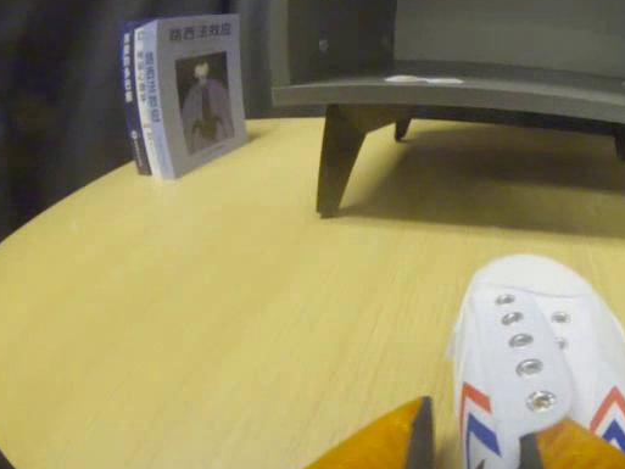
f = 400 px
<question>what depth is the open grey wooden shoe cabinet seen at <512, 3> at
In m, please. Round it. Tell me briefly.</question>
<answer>About 0.39 m from the camera.</answer>
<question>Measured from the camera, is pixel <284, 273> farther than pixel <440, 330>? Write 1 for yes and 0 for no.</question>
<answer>1</answer>
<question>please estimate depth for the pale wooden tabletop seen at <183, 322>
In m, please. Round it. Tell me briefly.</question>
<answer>It's 0.27 m away.</answer>
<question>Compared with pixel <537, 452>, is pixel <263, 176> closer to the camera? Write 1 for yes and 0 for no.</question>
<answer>0</answer>
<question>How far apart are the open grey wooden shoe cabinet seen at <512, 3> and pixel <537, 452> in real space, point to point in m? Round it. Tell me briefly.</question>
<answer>roughly 0.55 m</answer>
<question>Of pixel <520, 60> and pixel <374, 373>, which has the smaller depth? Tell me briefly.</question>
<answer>Pixel <374, 373>.</answer>
